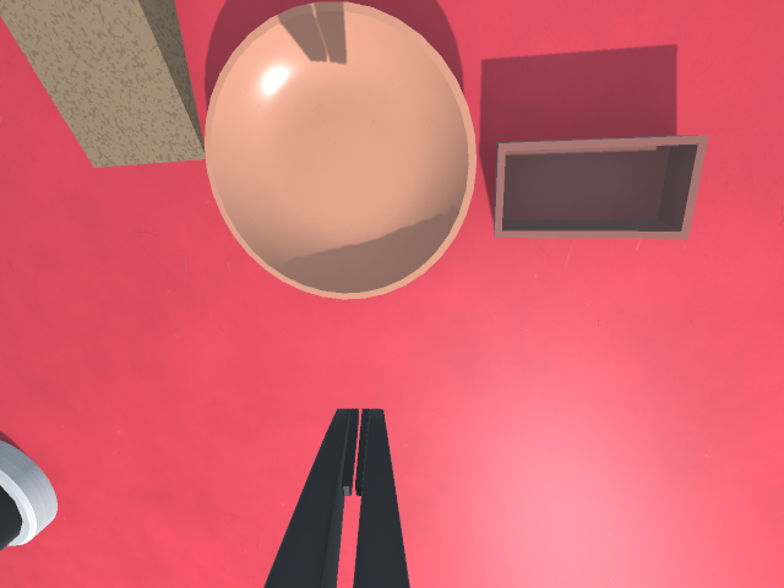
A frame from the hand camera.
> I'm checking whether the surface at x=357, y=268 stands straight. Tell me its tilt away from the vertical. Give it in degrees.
50
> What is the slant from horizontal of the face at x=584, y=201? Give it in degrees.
0
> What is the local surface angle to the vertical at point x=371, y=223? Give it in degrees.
88
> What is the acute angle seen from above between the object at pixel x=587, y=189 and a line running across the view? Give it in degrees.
2
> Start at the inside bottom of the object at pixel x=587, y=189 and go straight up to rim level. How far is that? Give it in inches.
1
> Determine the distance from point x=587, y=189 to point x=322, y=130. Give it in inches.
5
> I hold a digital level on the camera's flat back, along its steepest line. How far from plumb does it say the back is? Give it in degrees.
67
